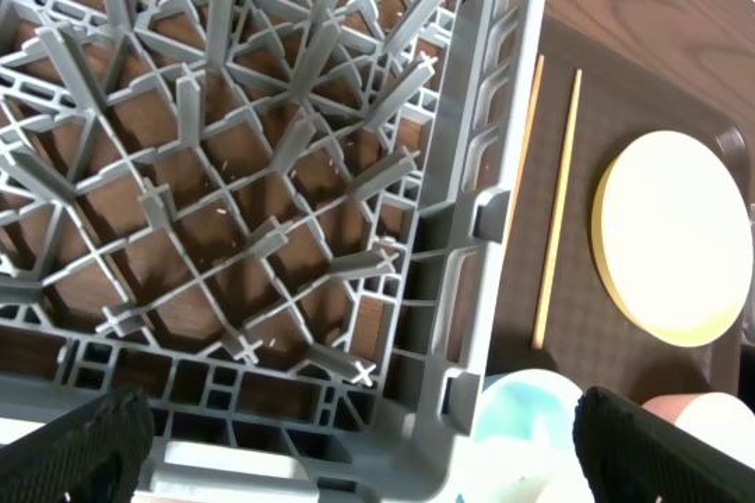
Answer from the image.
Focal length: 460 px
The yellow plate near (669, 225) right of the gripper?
Yes.
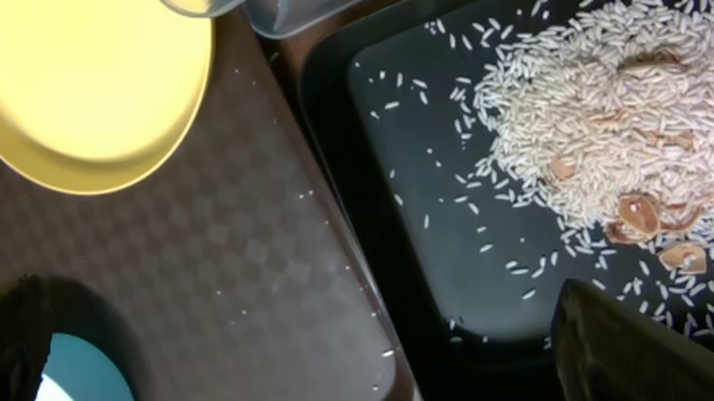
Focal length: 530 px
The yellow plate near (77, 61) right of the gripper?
No.
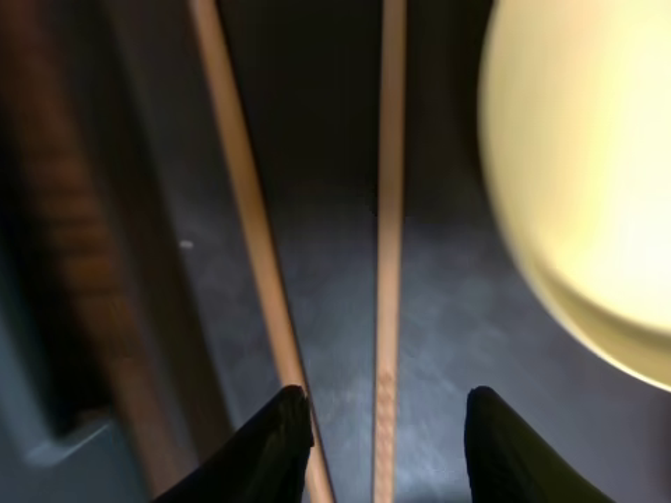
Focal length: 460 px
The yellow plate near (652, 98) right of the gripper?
Yes.
